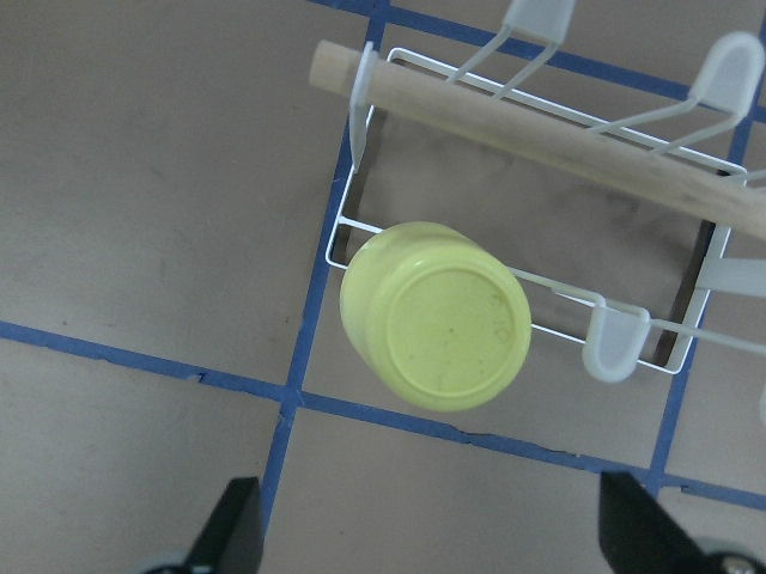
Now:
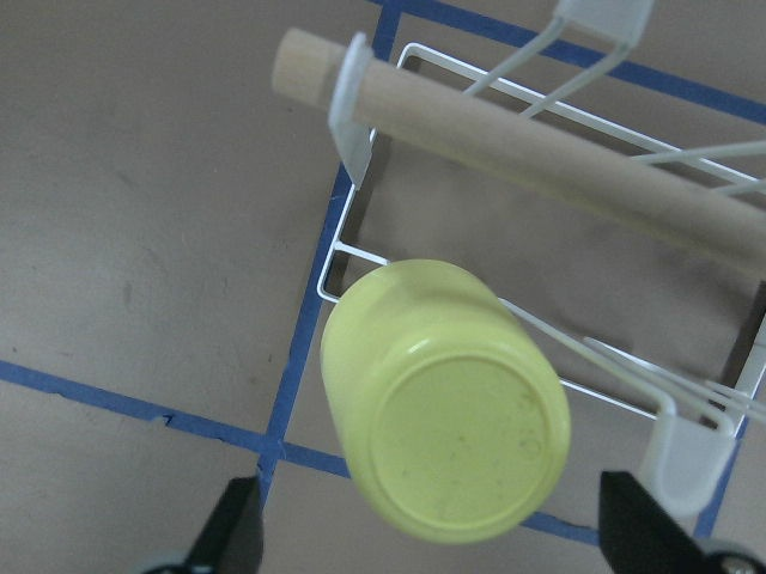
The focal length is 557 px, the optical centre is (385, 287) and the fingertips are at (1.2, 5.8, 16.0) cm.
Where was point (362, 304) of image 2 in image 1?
[371, 251]
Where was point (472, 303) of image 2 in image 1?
[455, 239]
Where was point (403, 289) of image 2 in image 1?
[403, 236]
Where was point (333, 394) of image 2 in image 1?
[351, 319]
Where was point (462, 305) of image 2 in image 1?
[448, 240]
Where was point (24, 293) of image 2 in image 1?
[72, 274]
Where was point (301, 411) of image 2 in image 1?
[315, 365]
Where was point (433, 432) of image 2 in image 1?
[431, 326]
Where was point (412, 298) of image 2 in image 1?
[410, 239]
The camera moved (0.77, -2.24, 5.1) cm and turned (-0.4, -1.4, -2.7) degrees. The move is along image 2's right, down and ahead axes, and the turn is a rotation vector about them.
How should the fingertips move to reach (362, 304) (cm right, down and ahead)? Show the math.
Same point in image 1: (371, 251)
Lens distortion: small
Corrected for the turn = (371, 251) rotated by (0.4, 1.4, 2.7) degrees = (386, 247)
Parallax in y = 247 - 304 = -57 px
Pixels from centre = 247 - 287 = -40 px
Depth = (focal length × move down - pixels from centre × move ahead) / parallax = (557 × (-2.24) - (-40) × 5.1) / (-57) = (-1247.68 - (-204)) / (-57) = -1043.68 / (-57) = 18.3 cm
Right of the camera = (x - centre x) × depth / focal length = (362 - 385) × 18.3 / 557 = -0.8 cm
Down from the camera = (y - centre y) × depth / focal length = (304 - 287) × 18.3 / 557 = 0.6 cm
Offset = (right, down, depth) - fingertips = (-0.8, 0.6, 18.3) - (1.2, 5.8, 16.0) = (-2.0, -5.2, 2.3) cm
Is that point where the fingertips would close? no
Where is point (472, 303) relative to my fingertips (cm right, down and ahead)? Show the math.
Same point in image 1: (455, 239)
Lens distortion: small
Corrected for the turn = (455, 239) rotated by (0.4, 1.4, 2.7) degrees = (471, 239)
Parallax in y = 239 - 303 = -64 px
Pixels from centre = 239 - 287 = -48 px
Depth = (focal length × move down - pixels from centre × move ahead) / parallax = (557 × (-2.24) - (-48) × 5.1) / (-64) = (-1247.68 - (-244.8)) / (-64) = -1002.88 / (-64) = 15.7 cm
Right of the camera = (x - centre x) × depth / focal length = (472 - 385) × 15.7 / 557 = 2.5 cm
Down from the camera = (y - centre y) × depth / focal length = (303 - 287) × 15.7 / 557 = 0.5 cm
Offset = (right, down, depth) - fingertips = (2.5, 0.5, 15.7) - (1.2, 5.8, 16.0) = (1.3, -5.3, -0.3) cm
Is that point where the fingertips would close? no
